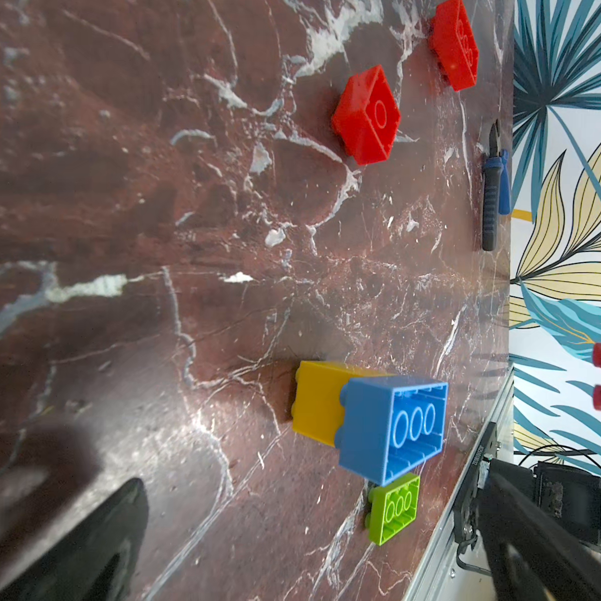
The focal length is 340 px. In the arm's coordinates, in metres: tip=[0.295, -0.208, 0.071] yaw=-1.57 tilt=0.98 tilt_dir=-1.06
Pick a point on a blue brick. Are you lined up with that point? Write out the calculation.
Blue brick: pixel (389, 436)
Where the gripper would land if lowered vertically: (197, 435)
Error right in the image ≈ 0.036 m
Error up in the image ≈ 0.003 m
Image right, in the arm's axes = (cos(yaw), sin(yaw)) = (cos(-1.57), sin(-1.57)) = (0.001, -1.000)
Image up, in the arm's axes = (-sin(yaw), cos(yaw)) = (1.000, 0.001)
Move = error right · image right + error up · image up = 0.036 · (0.001, -1.000) + 0.003 · (1.000, 0.001) = (0.003, -0.036) m
Goal = tip + move = (0.295, -0.208) + (0.003, -0.036) = (0.298, -0.244) m
Length of the move = √(0.003² + (-0.036)²) = 0.036 m
Lined up (within 0.02 m)? 0.036 ≥ 0.02, so no
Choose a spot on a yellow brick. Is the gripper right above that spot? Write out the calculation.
Yellow brick: pixel (322, 376)
Where the gripper would land if lowered vertically: (197, 435)
Error right in the image ≈ 0.052 m
Error up in the image ≈ 0.014 m
Image right, in the arm's axes = (cos(yaw), sin(yaw)) = (cos(-1.57), sin(-1.57)) = (0.001, -1.000)
Image up, in the arm's axes = (-sin(yaw), cos(yaw)) = (1.000, 0.001)
Move = error right · image right + error up · image up = 0.052 · (0.001, -1.000) + 0.014 · (1.000, 0.001) = (0.014, -0.052) m
Goal = tip + move = (0.295, -0.208) + (0.014, -0.052) = (0.309, -0.260) m
Length of the move = √(0.014² + (-0.052)²) = 0.054 m
Lined up (within 0.02 m)? 0.054 ≥ 0.02, so no
